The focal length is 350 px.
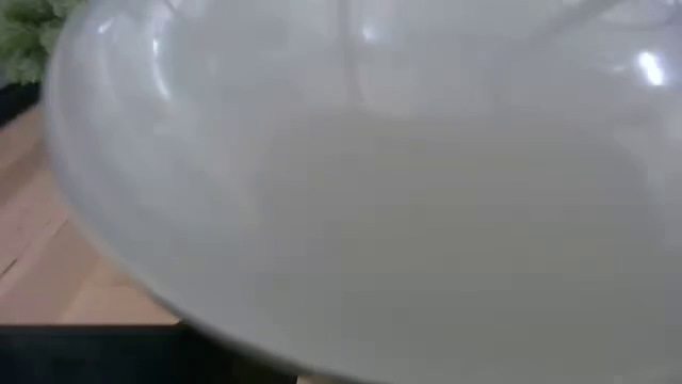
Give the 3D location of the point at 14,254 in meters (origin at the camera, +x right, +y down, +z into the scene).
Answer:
(-0.224, 0.040, 0.232)

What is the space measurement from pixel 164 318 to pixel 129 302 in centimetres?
2.8

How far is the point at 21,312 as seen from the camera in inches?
7.94

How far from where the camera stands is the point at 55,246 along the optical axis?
0.777 ft

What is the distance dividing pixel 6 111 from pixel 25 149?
0.079 m

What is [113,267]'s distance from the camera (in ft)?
0.741

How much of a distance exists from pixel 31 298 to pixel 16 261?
3.9cm

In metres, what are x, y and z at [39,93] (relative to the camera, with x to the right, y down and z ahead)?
(-0.346, -0.116, 0.389)

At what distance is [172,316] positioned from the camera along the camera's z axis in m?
0.200

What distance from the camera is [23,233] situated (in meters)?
0.245

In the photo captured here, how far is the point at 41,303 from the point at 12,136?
22.8 centimetres

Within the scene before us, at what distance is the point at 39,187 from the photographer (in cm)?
28.1

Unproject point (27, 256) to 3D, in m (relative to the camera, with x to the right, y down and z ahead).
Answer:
(-0.214, 0.041, 0.231)

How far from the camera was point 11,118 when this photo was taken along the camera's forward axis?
35.5cm

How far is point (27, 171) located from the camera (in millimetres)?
296

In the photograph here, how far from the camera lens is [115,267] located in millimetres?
226
